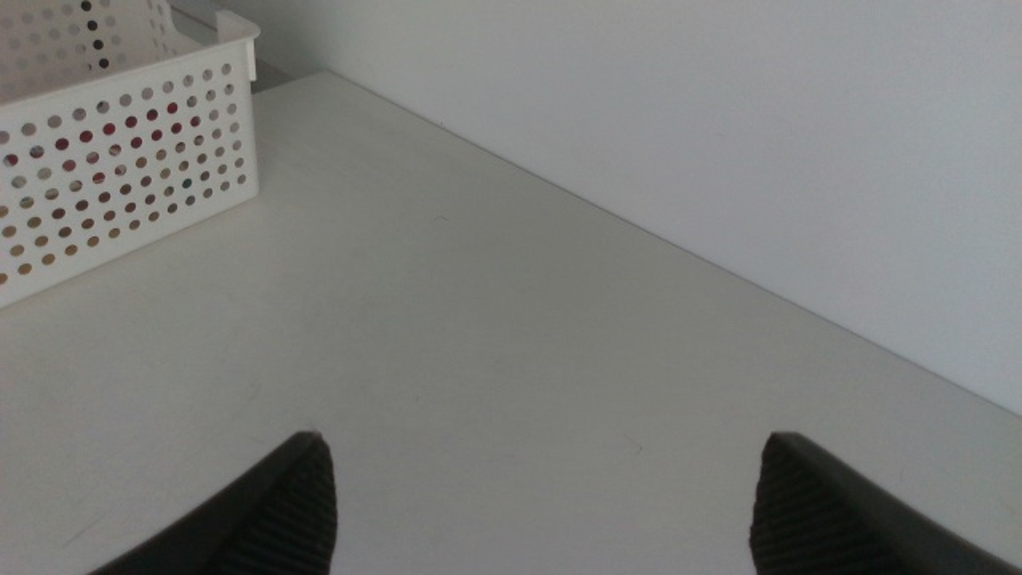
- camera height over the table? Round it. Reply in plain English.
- It's 14 inches up.
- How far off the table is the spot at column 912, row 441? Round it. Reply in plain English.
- It's 0 inches up.
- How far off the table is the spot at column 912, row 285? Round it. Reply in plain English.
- Its height is 2 inches.
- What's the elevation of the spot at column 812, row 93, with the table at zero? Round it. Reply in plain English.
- It's 6 inches up.
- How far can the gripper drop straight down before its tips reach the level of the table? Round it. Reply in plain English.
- The tips are 10 inches up.
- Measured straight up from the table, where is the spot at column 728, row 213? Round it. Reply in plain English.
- It's 2 inches up.
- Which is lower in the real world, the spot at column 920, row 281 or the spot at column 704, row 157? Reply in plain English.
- The spot at column 920, row 281 is lower.
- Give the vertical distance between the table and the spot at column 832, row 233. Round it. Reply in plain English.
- Its height is 3 inches.
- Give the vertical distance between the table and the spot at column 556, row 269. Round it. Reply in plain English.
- It's 0 inches up.
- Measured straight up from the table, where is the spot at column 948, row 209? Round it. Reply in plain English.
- It's 5 inches up.
